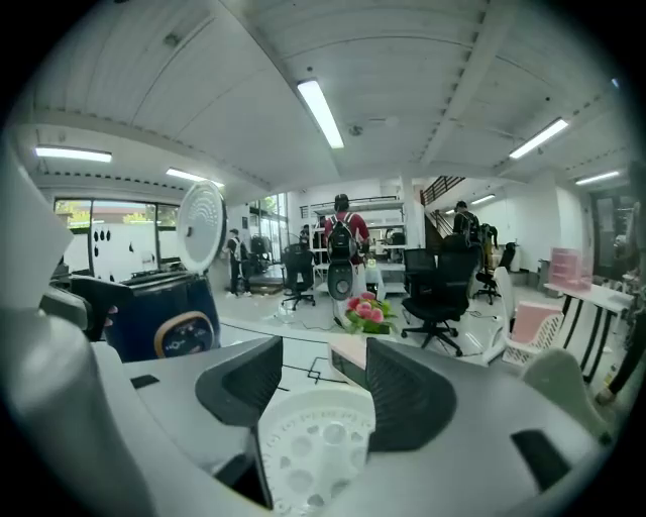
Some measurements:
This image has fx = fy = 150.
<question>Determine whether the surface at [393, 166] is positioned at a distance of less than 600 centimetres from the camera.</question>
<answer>Yep</answer>
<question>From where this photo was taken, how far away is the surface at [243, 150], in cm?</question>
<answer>210.7 centimetres</answer>
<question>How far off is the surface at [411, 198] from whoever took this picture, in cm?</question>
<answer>281.7 centimetres</answer>
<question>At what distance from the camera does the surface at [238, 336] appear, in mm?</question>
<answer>404 millimetres</answer>
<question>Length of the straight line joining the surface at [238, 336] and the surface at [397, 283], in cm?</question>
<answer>334.0 centimetres</answer>
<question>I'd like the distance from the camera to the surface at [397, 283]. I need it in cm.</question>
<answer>315.4 centimetres</answer>
